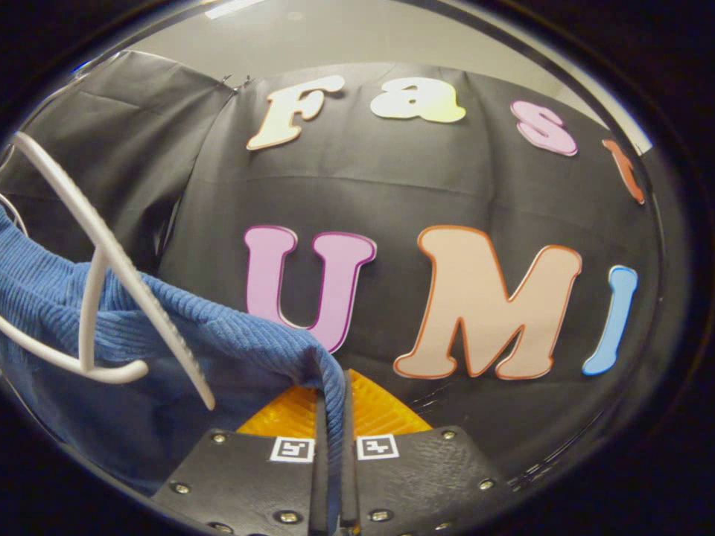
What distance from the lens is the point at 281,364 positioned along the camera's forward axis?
98mm

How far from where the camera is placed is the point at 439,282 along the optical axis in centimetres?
36.7

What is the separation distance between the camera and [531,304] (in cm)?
33.2

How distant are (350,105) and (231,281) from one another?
620 mm

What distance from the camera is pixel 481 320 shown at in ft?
1.152

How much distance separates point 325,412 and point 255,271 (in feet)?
1.519

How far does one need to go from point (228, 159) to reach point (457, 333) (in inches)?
30.76

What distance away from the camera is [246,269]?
507mm

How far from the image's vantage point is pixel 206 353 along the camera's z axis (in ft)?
0.350

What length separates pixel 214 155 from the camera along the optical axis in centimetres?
59.9

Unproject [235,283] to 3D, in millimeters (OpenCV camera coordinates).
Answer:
(-289, 41, 512)

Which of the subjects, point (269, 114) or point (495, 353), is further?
point (269, 114)

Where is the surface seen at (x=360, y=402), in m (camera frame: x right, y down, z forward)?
(0.003, 0.071, 0.095)

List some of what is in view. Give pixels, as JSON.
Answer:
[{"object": "hanger", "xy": [89, 310]}]

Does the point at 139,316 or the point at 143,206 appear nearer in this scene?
the point at 139,316

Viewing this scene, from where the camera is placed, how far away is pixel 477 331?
352mm

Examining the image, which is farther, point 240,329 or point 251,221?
point 251,221

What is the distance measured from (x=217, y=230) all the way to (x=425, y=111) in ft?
2.127
